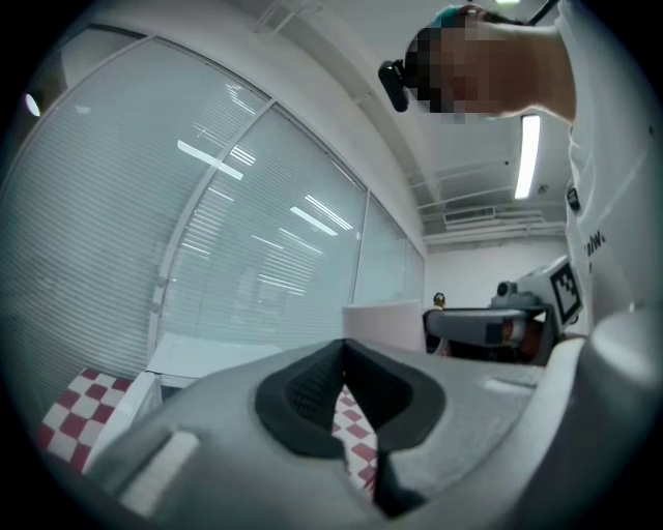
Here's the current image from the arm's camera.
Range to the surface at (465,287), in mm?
2735 mm
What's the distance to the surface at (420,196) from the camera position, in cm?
300.3 cm
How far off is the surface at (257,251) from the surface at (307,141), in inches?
39.6 in
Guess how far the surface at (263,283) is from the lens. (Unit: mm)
825 mm
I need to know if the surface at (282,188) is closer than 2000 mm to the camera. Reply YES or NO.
YES
